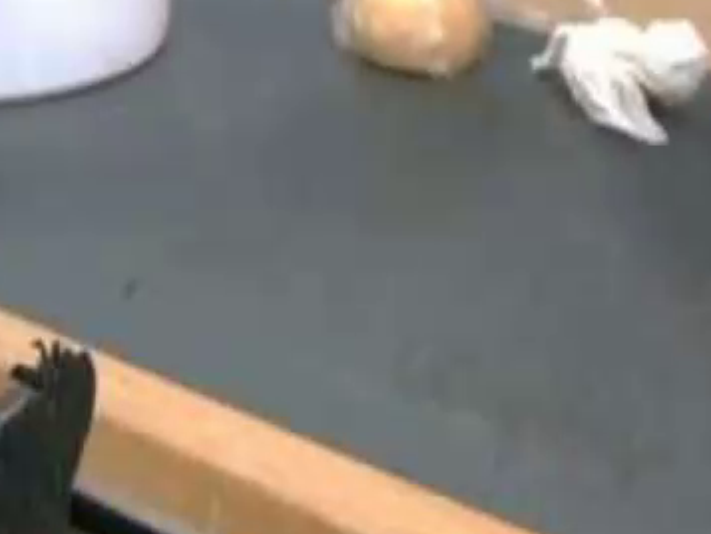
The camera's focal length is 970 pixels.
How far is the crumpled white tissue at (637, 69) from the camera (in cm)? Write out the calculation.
Real size ≈ 7.2 cm
Edge pixels: (565, 24), (683, 98)
Size in pixels = √((683 − 565)² + (98 − 24)²) = 139 px
Depth = focal length × real size / size in pixels = 970 × 7.2 / 139 = 50.2 cm
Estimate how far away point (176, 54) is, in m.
0.556
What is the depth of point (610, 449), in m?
0.316
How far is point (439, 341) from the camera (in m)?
0.356
